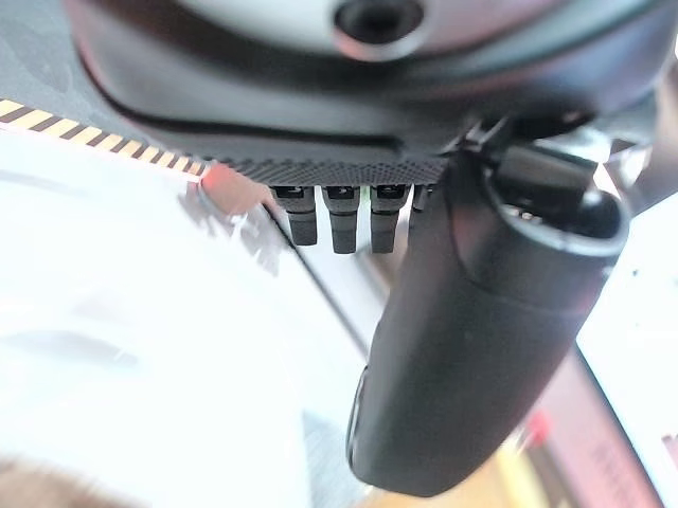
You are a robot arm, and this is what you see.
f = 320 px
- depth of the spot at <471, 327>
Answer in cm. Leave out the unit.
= 5.4
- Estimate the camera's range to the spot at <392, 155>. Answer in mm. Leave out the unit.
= 63
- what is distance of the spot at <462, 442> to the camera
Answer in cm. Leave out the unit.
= 7.2
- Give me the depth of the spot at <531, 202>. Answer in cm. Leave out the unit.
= 5.2
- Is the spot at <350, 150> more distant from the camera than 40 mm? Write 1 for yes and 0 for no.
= 1
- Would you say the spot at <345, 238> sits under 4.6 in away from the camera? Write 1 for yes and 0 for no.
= 0
